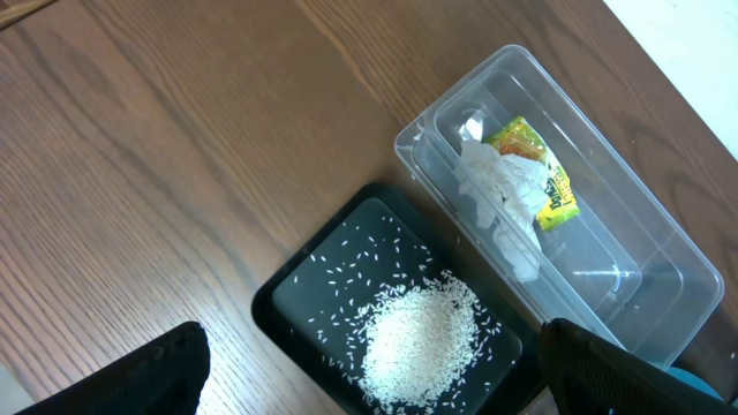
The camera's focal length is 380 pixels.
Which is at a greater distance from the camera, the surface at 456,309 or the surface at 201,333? The surface at 456,309.
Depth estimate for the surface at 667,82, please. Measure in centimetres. 50.8 centimetres.
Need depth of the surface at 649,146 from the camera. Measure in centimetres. 49.0 centimetres.
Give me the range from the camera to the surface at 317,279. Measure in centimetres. 39.3 centimetres.
